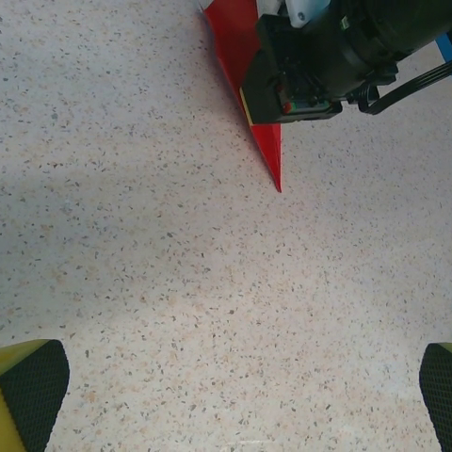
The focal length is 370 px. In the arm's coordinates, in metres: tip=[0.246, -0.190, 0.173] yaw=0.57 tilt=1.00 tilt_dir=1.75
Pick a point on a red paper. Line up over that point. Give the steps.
Red paper: pixel (233, 18)
Going straight down, the gripper lands at: (108, 375)
Offset right in the image ~ 0.055 m
Offset up in the image ~ 0.303 m
Image right, in the arm's axes = (cos(yaw), sin(yaw)) = (cos(0.57), sin(0.57)) = (0.842, 0.540)
Image up, in the arm's axes = (-sin(yaw), cos(yaw)) = (-0.540, 0.842)
Move = offset right * image right + offset up * image up = 0.055 * (0.842, 0.540) + 0.303 * (-0.540, 0.842) = (-0.117, 0.285) m
New position = tip + move = (0.246, -0.190) + (-0.117, 0.285) = (0.129, 0.095) m
Length of the move = sqrt((-0.117)**2 + 0.285**2) = 0.308 m
Lined up before moving (within 0.02 m)? 0.308 >= 0.02, so no
